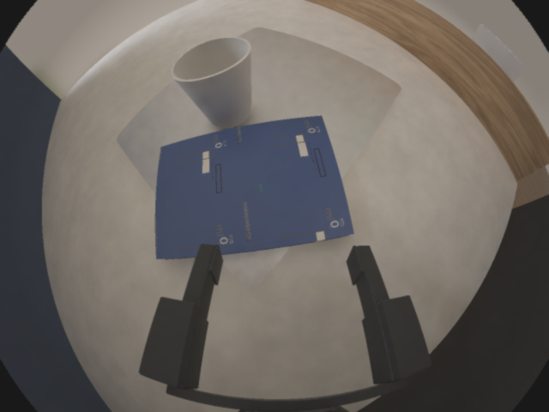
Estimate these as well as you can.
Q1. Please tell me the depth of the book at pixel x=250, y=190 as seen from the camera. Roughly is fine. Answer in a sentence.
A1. From where the picture was taken, the book at pixel x=250, y=190 is about 8 inches away.

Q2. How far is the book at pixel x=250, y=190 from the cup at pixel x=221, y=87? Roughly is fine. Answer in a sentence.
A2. The distance of the book at pixel x=250, y=190 from the cup at pixel x=221, y=87 is about 4 inches.

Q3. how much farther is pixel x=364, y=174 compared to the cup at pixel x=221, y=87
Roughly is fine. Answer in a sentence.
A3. Pixel x=364, y=174 is more remote from the camera than the cup at pixel x=221, y=87 by 2 inches.

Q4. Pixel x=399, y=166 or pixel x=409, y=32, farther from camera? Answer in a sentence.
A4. Depth comparison of pixel x=399, y=166 and pixel x=409, y=32: the farther is pixel x=409, y=32.

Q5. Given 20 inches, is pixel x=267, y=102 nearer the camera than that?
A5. yes

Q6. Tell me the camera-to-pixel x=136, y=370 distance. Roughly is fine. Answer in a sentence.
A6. The camera sees pixel x=136, y=370 at a depth of 6 inches.

